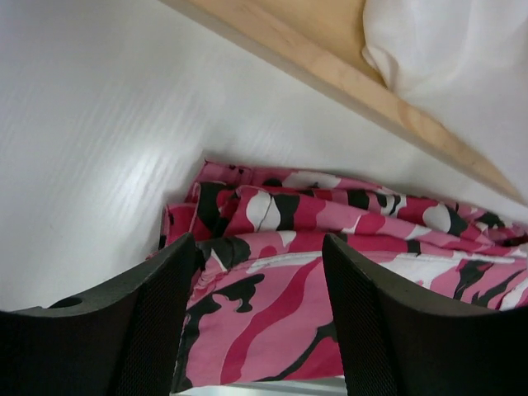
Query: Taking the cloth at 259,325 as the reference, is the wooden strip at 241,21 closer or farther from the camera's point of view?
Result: closer
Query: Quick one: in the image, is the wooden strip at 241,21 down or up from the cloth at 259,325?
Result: up
